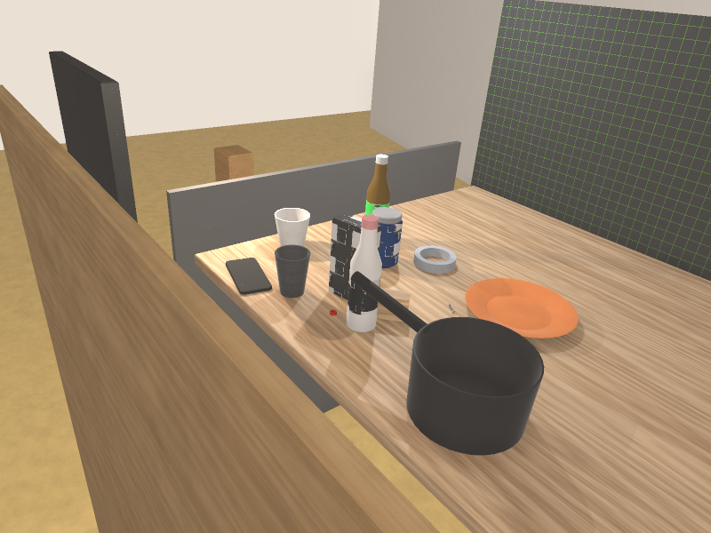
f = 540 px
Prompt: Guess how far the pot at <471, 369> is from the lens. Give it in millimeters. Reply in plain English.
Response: The range from the camera to the pot at <471, 369> is 960 millimeters.

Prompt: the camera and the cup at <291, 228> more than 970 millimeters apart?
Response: Yes.

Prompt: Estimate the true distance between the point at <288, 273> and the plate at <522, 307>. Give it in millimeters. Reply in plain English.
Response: A string stretched from the point at <288, 273> to the plate at <522, 307> would measure 511 millimeters.

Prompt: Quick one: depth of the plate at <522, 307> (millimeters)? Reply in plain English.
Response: In camera coordinates, the plate at <522, 307> has a depth of 1170 millimeters.

